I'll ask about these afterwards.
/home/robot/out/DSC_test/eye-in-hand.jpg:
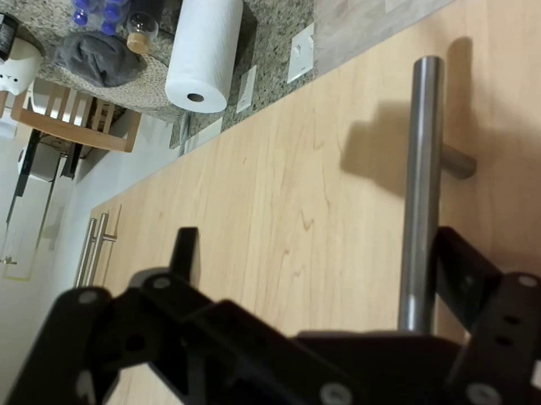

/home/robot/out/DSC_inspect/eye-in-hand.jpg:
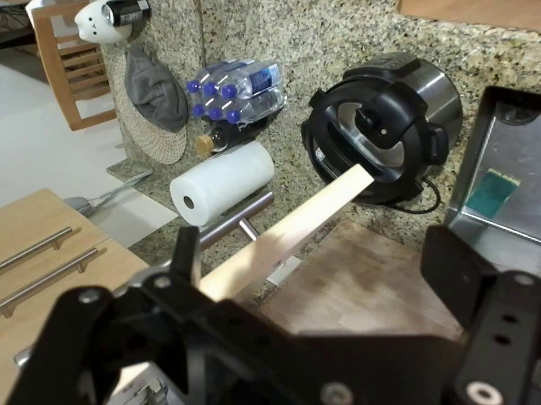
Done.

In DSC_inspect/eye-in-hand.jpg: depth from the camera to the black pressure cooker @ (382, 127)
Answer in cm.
68.8 centimeters.
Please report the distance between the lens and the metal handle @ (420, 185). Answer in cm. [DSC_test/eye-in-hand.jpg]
15.6 centimeters.
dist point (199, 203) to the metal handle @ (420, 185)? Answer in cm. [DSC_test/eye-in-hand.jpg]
28.4 centimeters.
